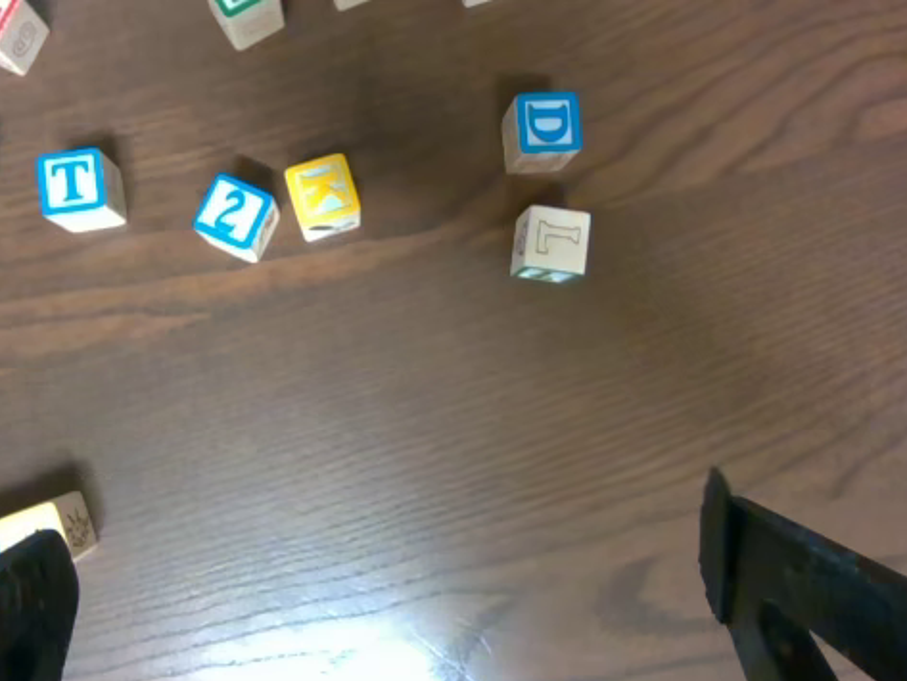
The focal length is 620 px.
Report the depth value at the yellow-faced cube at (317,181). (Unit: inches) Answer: 11.7 inches
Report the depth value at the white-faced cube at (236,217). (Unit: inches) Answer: 11.6 inches
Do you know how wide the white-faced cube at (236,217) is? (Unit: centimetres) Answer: 3.5 centimetres
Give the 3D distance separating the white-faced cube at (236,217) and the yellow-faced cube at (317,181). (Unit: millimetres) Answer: 42 millimetres
